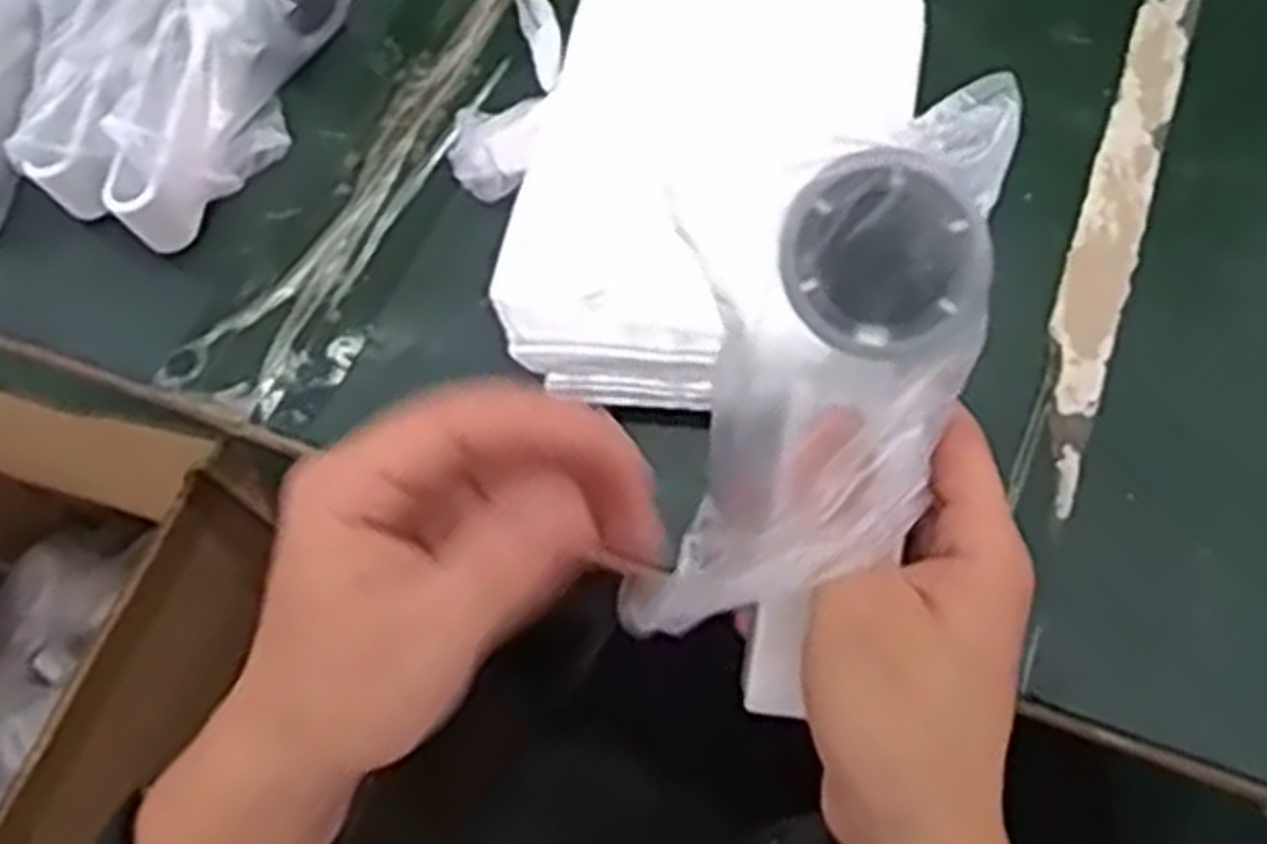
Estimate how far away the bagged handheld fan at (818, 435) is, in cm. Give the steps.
Opposite edges: (851, 135), (762, 715)
Physical span ≈ 16.4 cm
Span in the image = √((851 − 762)² + (715 − 135)²) = 587 px
Focal length ≈ 1270 px
Distance from the camera = focal length × physical span / span in the image = 1270 × 16.4 / 587 = 35.5 cm
